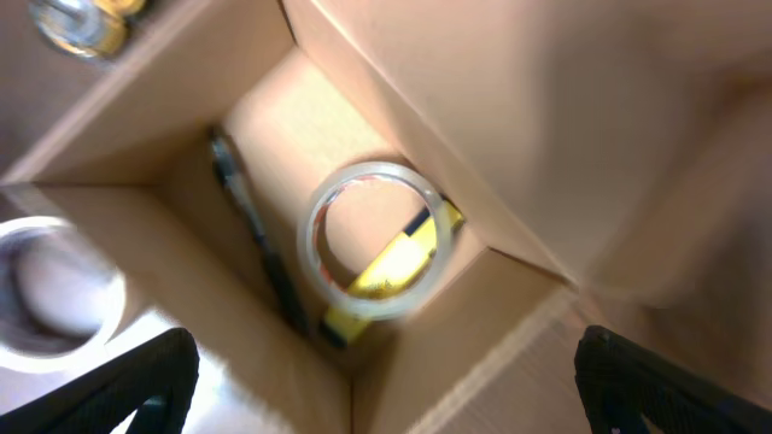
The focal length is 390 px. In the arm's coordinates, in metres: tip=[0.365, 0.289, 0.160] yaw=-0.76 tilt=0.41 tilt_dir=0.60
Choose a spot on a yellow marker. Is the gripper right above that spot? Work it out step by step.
Yellow marker: at (398, 265)
Spot straight below the gripper: (362, 262)
Gap right in the picture ≈ 0.023 m
Gap up in the picture ≈ -0.001 m
Picture right, in the arm's axes = (cos(yaw), sin(yaw)) = (cos(-0.76), sin(-0.76)) = (0.725, -0.689)
Picture up, in the arm's axes = (-sin(yaw), cos(yaw)) = (0.689, 0.725)
Move = gap right × picture right + gap up × picture up = 0.023 × (0.725, -0.689) + (-0.001) × (0.689, 0.725) = (0.016, -0.017) m
Goal = tip + move = (0.365, 0.289) + (0.016, -0.017) = (0.381, 0.272) m
Distance to move = √(0.016² + (-0.017)²) = 0.023 m
Lined up (within 0.02 m)? 0.023 ≥ 0.02, so no
